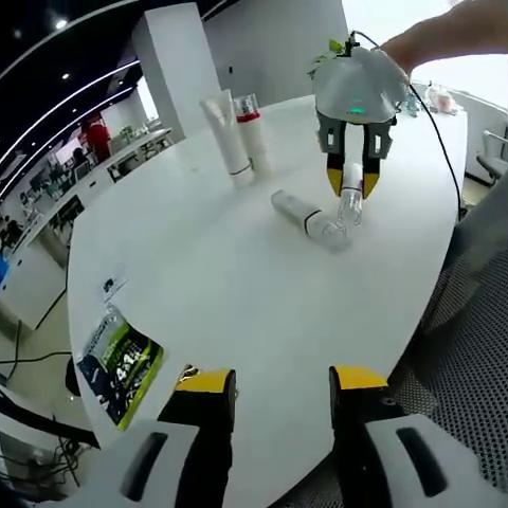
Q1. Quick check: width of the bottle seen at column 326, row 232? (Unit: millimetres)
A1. 32 mm

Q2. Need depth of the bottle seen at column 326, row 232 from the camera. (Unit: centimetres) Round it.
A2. 25 cm

